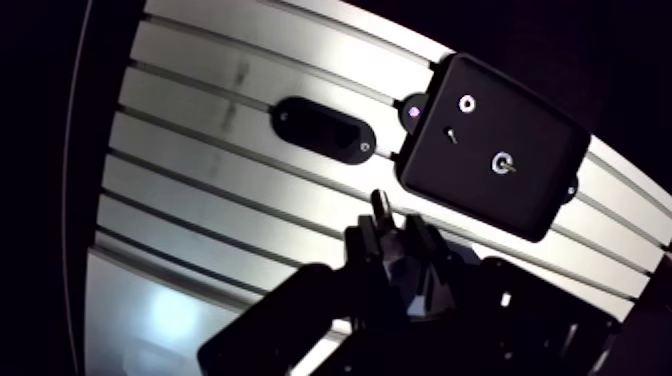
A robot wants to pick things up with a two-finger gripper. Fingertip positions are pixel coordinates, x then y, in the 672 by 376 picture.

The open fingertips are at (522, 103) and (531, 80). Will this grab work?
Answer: Yes

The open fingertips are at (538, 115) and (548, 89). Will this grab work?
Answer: Yes

